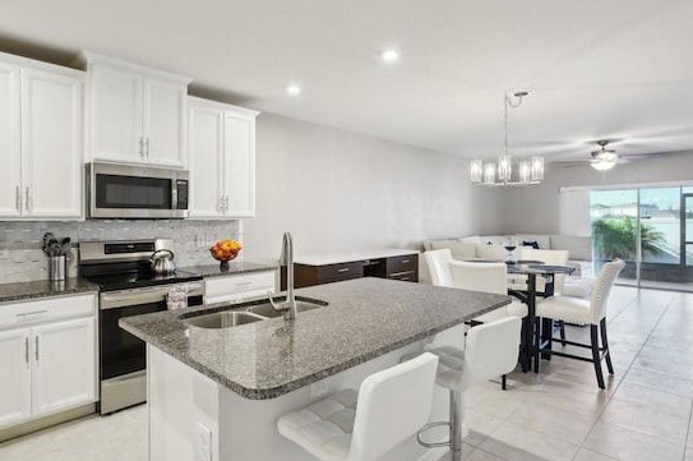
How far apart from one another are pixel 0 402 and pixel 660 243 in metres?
9.43

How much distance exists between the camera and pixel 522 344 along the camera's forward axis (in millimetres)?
3695

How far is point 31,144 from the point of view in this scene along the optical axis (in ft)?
8.64

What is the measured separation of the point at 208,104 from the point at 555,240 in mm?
7197

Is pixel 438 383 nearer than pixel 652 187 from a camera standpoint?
Yes

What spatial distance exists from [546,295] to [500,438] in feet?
6.31

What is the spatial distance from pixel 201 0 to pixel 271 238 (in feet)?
9.05

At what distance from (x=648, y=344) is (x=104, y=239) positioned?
17.5 ft

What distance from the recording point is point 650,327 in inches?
204

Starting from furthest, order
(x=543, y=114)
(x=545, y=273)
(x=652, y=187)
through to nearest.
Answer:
(x=652, y=187), (x=543, y=114), (x=545, y=273)

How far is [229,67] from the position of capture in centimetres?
312

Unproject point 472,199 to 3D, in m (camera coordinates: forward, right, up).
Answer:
(8.46, 2.54, 0.63)

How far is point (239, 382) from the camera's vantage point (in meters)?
1.13

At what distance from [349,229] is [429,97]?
7.07ft

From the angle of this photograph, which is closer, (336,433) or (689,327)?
(336,433)

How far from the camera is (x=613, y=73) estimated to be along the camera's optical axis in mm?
3317

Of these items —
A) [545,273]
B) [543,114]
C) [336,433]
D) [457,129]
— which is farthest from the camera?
[457,129]

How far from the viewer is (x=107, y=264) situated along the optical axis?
316 cm

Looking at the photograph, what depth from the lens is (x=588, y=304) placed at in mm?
3626

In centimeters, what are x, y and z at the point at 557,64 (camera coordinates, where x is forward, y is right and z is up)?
(312, 157, 124)

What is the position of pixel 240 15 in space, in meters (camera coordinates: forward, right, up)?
(2.33, -0.61, 1.24)

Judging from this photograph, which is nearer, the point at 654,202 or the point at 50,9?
the point at 50,9

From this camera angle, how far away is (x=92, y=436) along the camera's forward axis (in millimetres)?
2529
